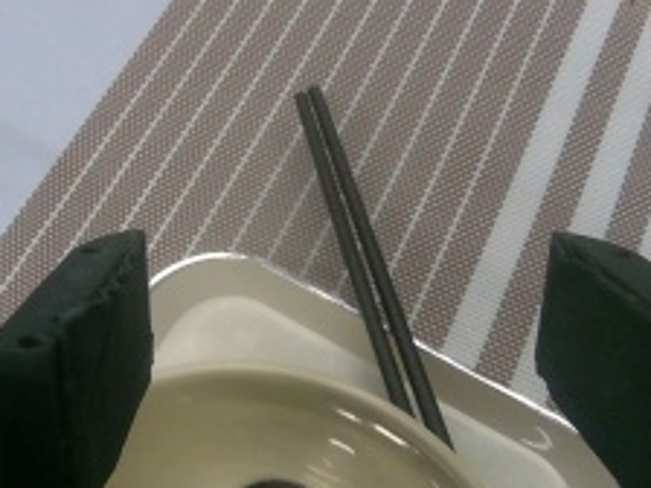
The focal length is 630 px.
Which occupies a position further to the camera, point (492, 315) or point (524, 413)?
point (492, 315)

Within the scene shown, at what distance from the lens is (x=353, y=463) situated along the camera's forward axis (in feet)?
0.509

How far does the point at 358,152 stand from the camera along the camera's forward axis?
227 millimetres

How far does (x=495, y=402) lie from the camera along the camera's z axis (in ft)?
0.604

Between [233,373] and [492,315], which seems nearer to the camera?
[233,373]

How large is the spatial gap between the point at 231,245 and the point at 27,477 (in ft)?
0.487

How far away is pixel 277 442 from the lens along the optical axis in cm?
15.7

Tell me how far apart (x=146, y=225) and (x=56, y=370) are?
15.6 centimetres

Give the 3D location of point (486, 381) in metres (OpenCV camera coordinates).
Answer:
(0.045, 0.039, 0.181)

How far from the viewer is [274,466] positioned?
0.541 feet

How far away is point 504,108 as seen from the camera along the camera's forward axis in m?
0.233

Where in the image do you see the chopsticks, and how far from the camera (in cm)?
(367, 262), 20.8 cm

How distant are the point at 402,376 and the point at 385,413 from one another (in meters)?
0.061

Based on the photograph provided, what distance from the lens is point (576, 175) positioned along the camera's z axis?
0.223 metres

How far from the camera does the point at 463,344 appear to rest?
202 mm

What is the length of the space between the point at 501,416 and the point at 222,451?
0.082 m

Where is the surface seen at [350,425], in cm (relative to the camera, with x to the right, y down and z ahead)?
(0.5, 4.1, 14.4)

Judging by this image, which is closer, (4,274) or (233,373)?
(233,373)
